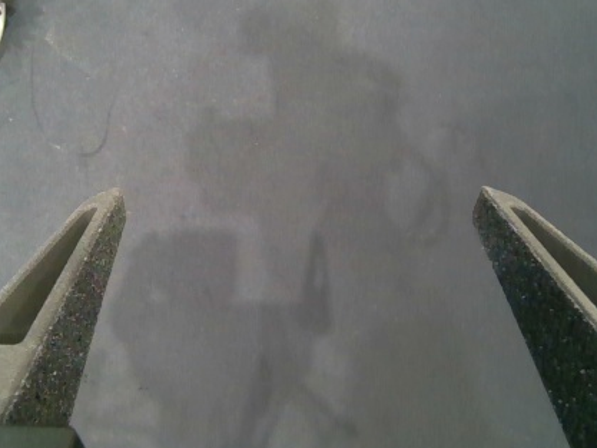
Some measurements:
In camera coordinates, the spot at (x=533, y=99) has a depth of 323 mm.
The spot at (x=411, y=113) appears at a camera distance of 304 mm.
The picture puts the spot at (x=182, y=66) at a depth of 273 mm.
